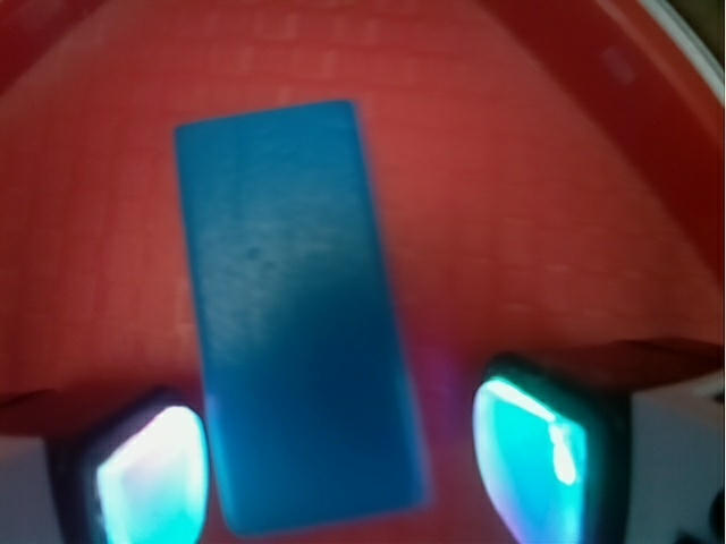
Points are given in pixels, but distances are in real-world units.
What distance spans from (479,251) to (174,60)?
98 mm

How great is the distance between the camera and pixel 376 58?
0.100 metres

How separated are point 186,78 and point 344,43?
44 mm

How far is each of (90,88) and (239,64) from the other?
0.142 ft

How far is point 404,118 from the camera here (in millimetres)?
98

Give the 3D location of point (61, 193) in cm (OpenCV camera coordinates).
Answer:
(-7.6, -2.3, 9.6)

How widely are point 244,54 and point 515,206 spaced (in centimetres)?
8.4

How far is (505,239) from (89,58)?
4.98 inches

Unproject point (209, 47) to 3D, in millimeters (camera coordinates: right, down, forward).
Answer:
(-38, -64, 100)

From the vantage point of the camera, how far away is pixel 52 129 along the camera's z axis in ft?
0.319

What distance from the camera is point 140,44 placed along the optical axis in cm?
10.0

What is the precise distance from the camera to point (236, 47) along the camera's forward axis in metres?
0.100

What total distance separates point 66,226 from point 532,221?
122mm

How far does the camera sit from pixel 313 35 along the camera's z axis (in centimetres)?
10.1

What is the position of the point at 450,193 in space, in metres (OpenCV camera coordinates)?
(0.027, -0.022, 0.096)

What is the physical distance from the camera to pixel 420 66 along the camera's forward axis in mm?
100

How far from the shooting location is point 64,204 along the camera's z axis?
0.095 m

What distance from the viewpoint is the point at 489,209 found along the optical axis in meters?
0.096
